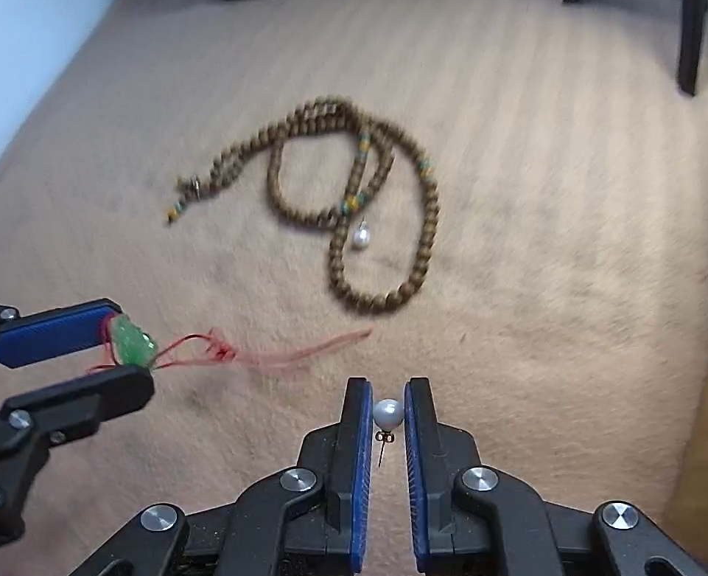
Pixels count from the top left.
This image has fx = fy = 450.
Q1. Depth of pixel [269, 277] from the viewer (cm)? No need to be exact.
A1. Roughly 23 centimeters

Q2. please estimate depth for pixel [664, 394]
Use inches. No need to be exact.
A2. Roughly 6 inches

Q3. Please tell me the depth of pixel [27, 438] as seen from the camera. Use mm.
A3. Roughly 103 millimeters

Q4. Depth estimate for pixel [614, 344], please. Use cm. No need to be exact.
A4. Roughly 17 centimeters

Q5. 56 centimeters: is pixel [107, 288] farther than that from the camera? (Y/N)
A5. N

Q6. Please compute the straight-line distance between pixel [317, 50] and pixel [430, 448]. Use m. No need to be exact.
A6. Roughly 0.30 meters

